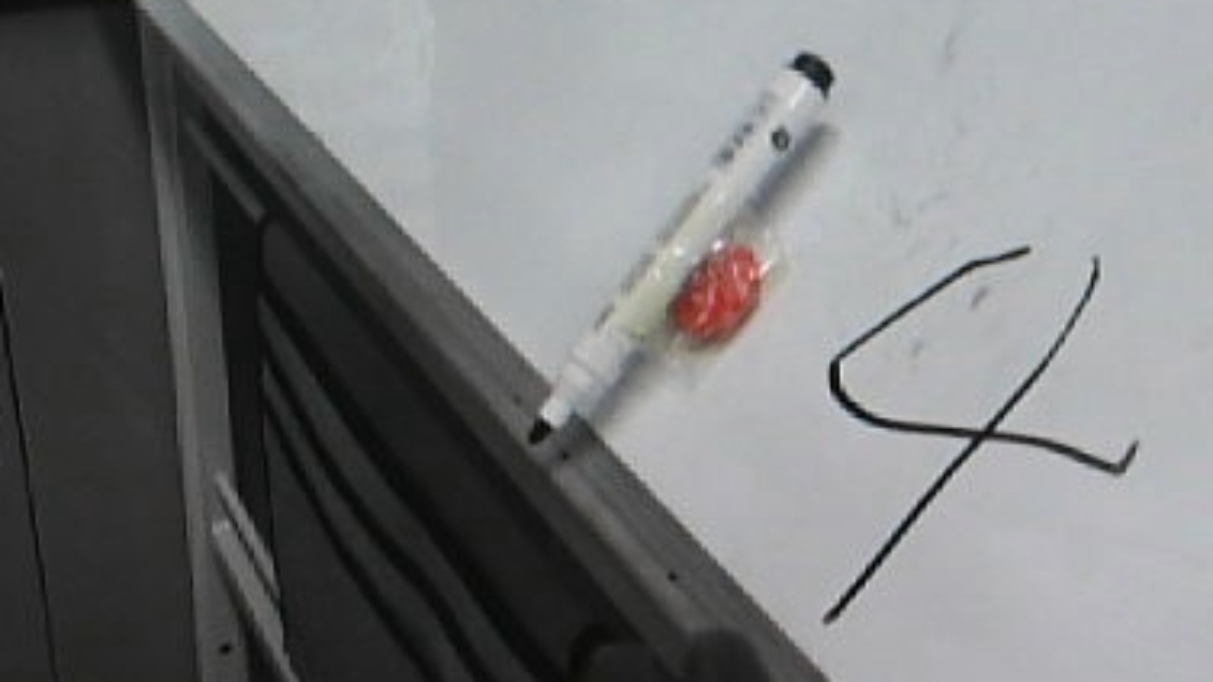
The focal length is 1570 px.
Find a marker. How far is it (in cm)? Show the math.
Position in the image: (764, 146)
Endpoints: (532, 442), (823, 65)
Size in the image = √((823 − 532)² + (442 − 65)²) = 476 px
Actual size ≈ 13.4 cm
Distance from the camera = focal length × actual size ÷ size in the image = 1570 × 13.4 ÷ 476 = 44.2 cm
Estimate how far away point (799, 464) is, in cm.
39.2
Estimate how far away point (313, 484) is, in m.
0.724
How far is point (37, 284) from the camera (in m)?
1.094
